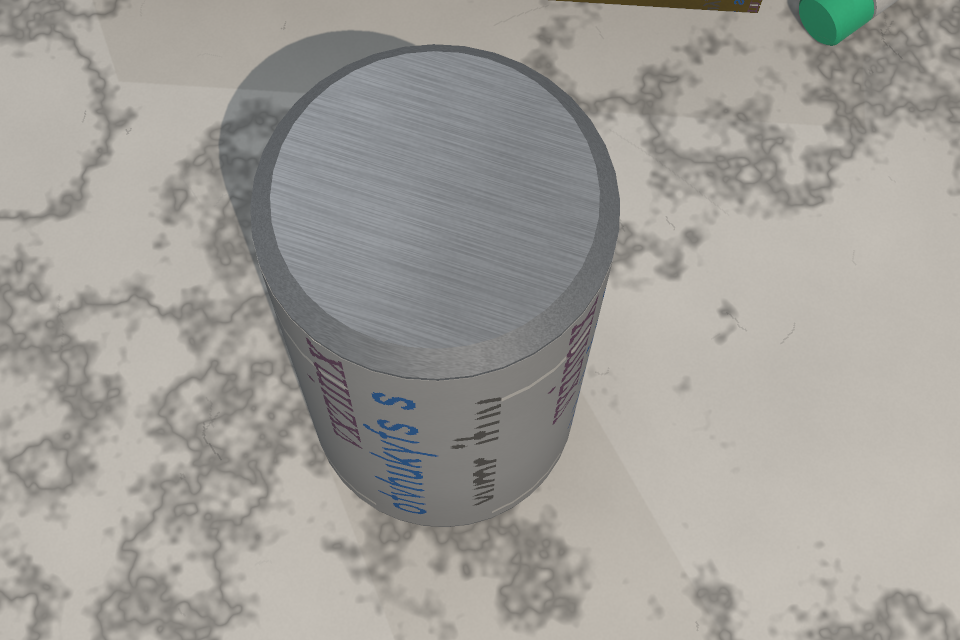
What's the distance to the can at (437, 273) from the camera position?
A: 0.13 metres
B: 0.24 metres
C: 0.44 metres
B
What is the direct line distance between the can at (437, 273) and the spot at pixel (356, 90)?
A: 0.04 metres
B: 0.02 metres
A
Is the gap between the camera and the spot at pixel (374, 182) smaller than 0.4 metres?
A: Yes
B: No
A
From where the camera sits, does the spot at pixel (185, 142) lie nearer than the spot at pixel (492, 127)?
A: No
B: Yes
A
